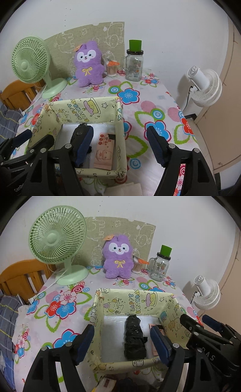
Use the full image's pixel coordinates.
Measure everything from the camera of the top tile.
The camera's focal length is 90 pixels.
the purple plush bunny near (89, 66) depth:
36.0 centimetres
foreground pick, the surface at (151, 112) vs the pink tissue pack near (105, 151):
The pink tissue pack near (105, 151)
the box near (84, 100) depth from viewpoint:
19.4 centimetres
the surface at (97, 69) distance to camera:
37.7 centimetres
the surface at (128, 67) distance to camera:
37.8 centimetres
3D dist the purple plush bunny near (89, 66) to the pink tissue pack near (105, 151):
33.1 centimetres
